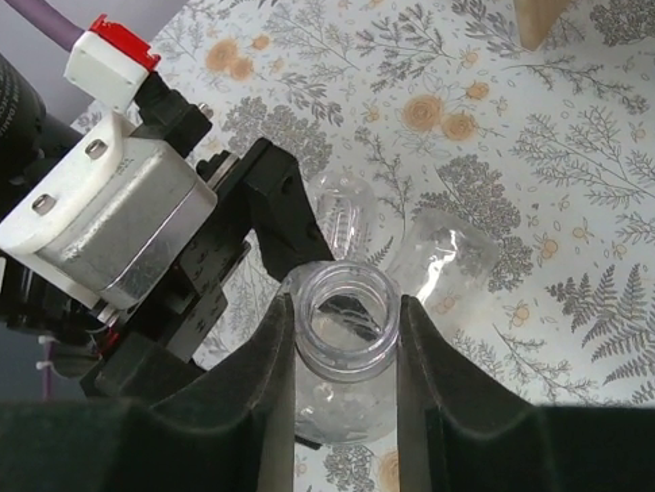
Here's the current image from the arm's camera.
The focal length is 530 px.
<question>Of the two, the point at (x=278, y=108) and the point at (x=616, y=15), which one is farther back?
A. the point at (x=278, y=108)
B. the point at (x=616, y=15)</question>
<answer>A</answer>
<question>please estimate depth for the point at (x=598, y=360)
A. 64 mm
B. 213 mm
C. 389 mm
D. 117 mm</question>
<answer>C</answer>
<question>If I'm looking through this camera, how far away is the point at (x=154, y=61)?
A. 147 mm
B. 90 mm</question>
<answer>A</answer>
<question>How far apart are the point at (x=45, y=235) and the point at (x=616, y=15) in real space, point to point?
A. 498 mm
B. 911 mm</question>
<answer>A</answer>
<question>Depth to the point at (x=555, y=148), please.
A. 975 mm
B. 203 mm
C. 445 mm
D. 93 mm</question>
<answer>C</answer>
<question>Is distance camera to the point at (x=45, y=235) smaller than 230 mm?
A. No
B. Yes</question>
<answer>B</answer>
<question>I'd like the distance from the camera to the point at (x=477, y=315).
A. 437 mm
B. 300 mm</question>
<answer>A</answer>
